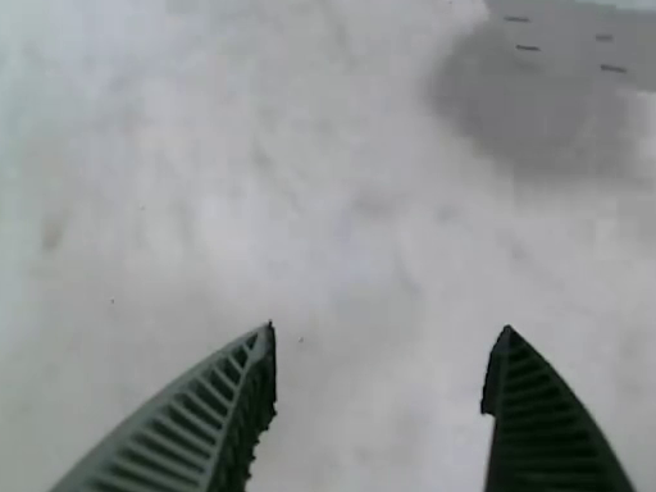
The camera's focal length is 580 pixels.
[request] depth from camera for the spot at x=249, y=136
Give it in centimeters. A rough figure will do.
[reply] 17 cm
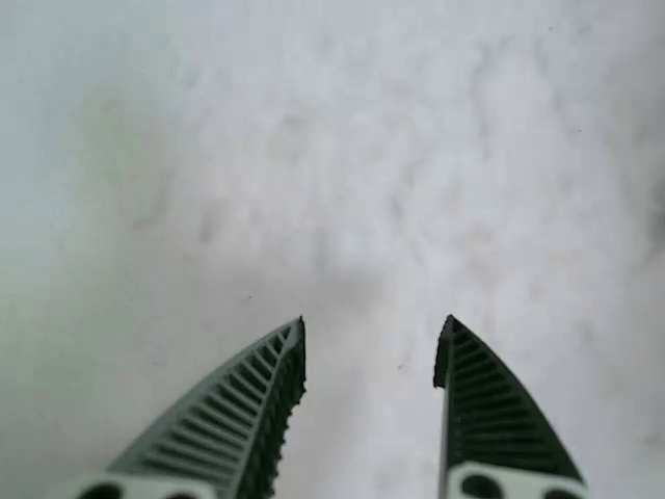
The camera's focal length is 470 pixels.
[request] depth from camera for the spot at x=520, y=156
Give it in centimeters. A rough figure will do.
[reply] 16 cm
